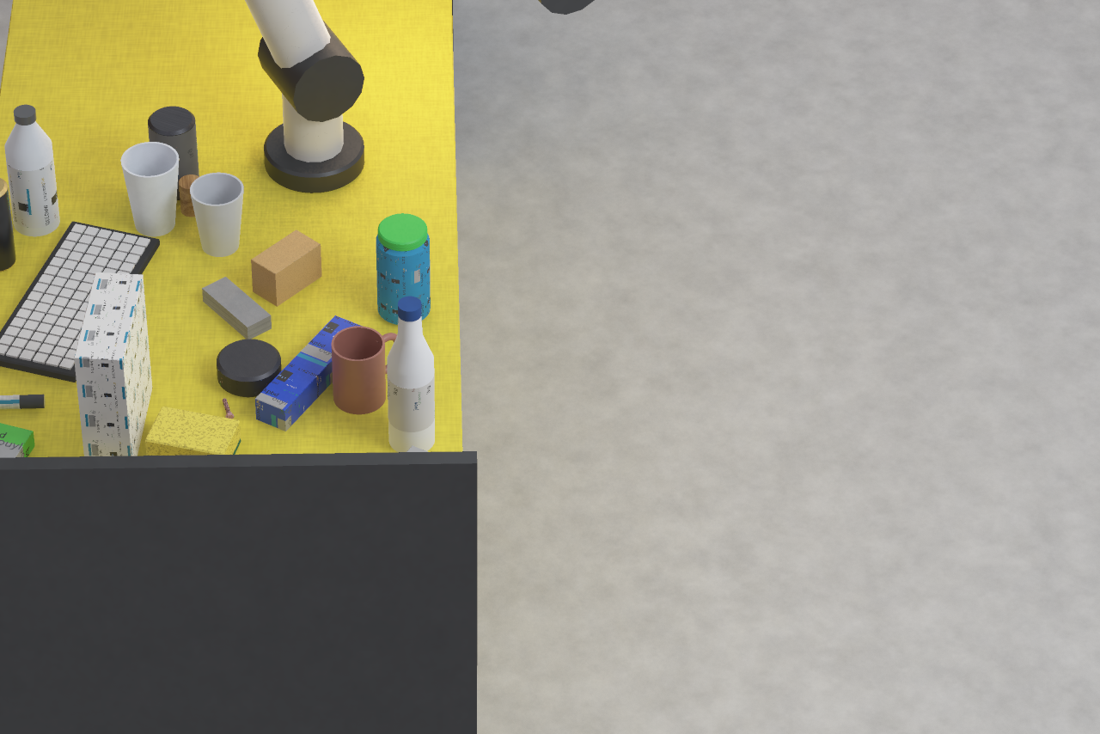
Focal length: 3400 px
What depth would a depth sensor at the camera report for the mug at 359,369?
4.39 metres
Kindly provide the distance between the bottle at 31,175 and the box at 113,366.
0.51 metres
Which is the more distant of the bottle at 31,175 and the point at 652,476?
the point at 652,476
Please tell me the depth of the box at 113,366 as seen from the camera.
4.23 metres
From where this photo was taken, how far away is the point at 427,433?
4.38 metres
How much extra distance from the camera does the point at 467,418 have compared with the point at 264,350?
1.18 metres
What depth does the camera see the point at 57,29 at?
5.08 metres
